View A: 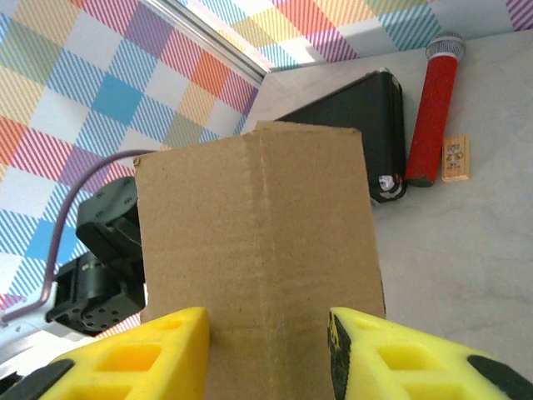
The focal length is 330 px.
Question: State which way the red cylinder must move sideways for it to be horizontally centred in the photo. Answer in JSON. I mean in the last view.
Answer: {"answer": "left"}

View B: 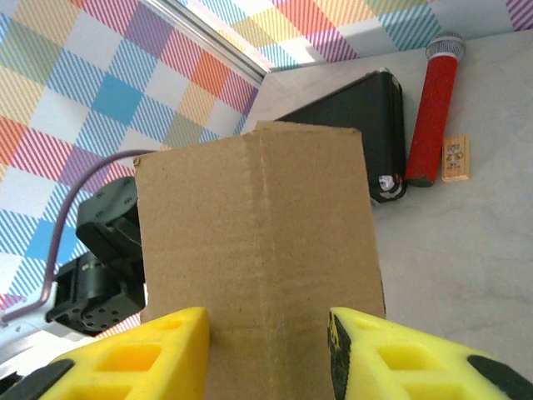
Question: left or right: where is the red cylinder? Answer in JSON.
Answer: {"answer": "right"}

